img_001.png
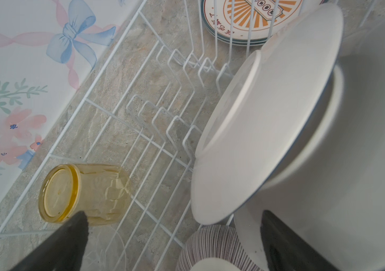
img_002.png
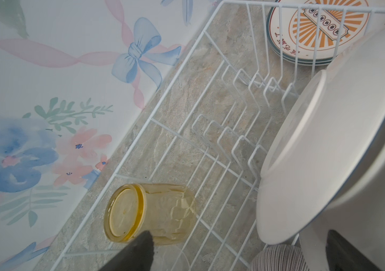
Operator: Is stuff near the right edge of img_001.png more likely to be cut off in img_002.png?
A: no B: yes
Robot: B
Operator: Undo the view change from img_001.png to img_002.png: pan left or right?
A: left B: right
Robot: B
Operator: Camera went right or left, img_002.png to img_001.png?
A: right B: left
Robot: A
